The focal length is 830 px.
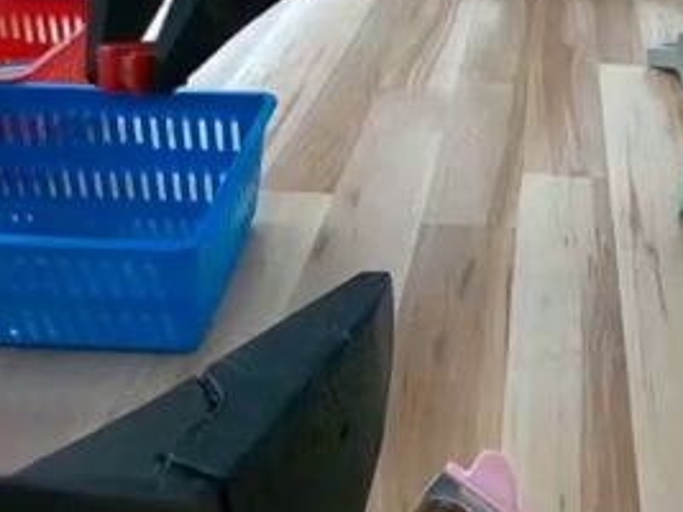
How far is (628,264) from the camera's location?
351 millimetres

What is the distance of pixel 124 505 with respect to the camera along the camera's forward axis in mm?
51

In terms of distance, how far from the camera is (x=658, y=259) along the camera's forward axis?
0.35 meters

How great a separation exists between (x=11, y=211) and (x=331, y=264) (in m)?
0.15

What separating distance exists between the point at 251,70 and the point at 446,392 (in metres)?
0.30

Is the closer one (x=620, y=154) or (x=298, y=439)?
(x=298, y=439)

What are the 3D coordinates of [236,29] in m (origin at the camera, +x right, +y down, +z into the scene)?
(-0.041, -0.092, 0.342)

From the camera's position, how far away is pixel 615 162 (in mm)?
419

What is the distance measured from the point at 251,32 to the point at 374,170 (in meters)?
0.21

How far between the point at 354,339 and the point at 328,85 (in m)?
0.44

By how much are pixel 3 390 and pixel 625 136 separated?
318 mm

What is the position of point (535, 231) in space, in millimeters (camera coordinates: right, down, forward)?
(90, -11, 376)

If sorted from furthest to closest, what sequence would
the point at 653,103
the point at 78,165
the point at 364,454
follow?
the point at 653,103, the point at 78,165, the point at 364,454

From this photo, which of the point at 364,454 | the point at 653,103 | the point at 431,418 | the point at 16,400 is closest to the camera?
the point at 364,454

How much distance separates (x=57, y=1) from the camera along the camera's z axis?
48.6cm

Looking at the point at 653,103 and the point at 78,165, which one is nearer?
the point at 78,165

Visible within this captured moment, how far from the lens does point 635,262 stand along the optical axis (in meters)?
0.35

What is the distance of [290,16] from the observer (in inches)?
24.09

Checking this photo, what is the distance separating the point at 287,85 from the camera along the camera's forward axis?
51.7cm

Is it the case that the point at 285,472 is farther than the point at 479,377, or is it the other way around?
the point at 479,377

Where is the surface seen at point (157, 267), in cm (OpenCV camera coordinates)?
(-5.9, 0.3, 29.5)

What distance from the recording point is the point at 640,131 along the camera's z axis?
44.3cm

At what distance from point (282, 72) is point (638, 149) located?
0.23 m
